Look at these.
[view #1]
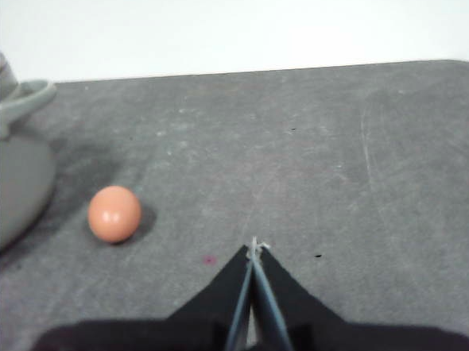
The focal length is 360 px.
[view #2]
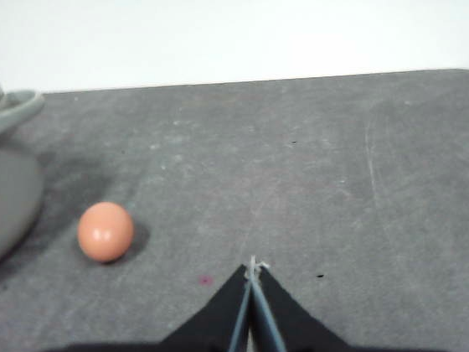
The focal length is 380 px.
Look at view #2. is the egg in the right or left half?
Left
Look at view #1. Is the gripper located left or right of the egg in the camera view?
Right
